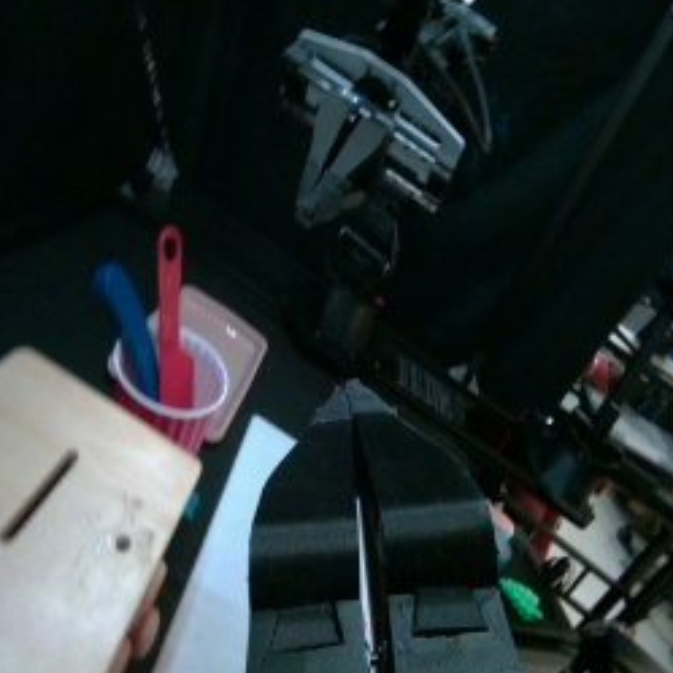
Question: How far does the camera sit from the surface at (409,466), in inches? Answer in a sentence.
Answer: Seen from the camera, the surface at (409,466) lies at a depth of 3.5 in.

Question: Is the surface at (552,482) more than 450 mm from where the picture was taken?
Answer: yes

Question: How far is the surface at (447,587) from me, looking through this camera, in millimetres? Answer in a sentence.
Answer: The distance between the lens and the surface at (447,587) is 71 mm.

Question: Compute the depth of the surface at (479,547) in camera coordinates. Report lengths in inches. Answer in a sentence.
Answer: The surface at (479,547) appears at a camera distance of 2.8 in.

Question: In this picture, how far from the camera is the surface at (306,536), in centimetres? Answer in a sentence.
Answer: Relative to the camera, the surface at (306,536) sits at a depth of 7.3 cm.

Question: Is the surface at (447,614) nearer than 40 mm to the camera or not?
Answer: no

